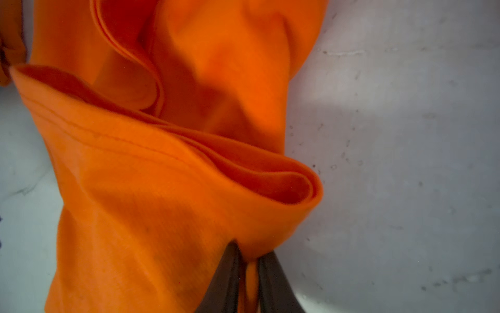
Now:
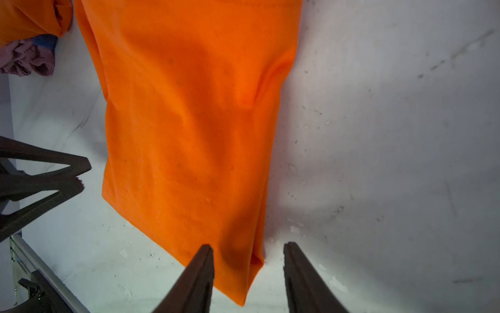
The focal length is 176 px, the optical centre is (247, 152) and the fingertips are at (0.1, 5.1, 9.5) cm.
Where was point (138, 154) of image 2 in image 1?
[99, 299]
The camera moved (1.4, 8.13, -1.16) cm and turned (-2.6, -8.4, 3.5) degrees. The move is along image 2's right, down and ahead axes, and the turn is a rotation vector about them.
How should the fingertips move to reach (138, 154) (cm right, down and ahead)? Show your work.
In image 1: (99, 299)
Lens distortion: small
Without the rotation = (99, 299) rotated by (2.6, 8.4, -3.5) degrees = (150, 280)
Disparity in y = 280 - 154 = 126 px
Pixels from centre = 280 - 152 = 128 px
Depth = (focal length · move down - pixels from centre · move ahead) / disparity = (176 · 8.13 - 128 · (-1.16)) / 126 = (1430.88 - (-148.48)) / 126 = 1579.36 / 126 = 12.5 cm
Right of the camera = (x - centre x) · depth / focal length = (138 - 247) · 12.5 / 176 = -7.7 cm
Down from the camera = (y - centre y) · depth / focal length = (154 - 152) · 12.5 / 176 = 0.1 cm
From the fingertips = (right, down, depth) - fingertips = (-7.7, 0.1, 12.5) - (0.1, 5.1, 9.5) = (-7.8, -5.0, 3.0) cm
If I closed now, would that point be between the fingertips? no
